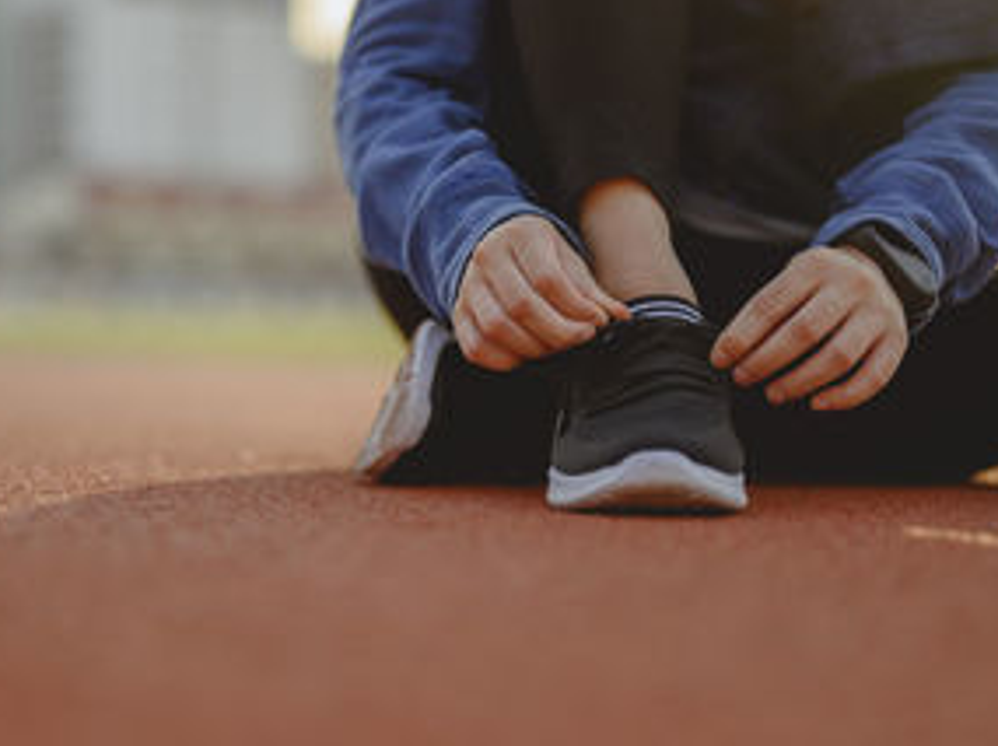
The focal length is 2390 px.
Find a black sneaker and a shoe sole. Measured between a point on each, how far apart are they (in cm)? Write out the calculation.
Black sneaker: pixel (646, 425), depth ~ 117.2 cm
Shoe sole: pixel (649, 485), depth ~ 116.6 cm
Difference in the image plane ~ 2.9 cm
Depth difference = 117.2 - 116.6 = 0.6 cm
Total distance = sqrt(difference in the image plane**2 + depth difference**2) = sqrt(2.9**2 + 0.6**2) = 3.0 cm
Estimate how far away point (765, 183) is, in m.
1.40
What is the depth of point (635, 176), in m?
1.24
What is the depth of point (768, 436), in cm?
138.6
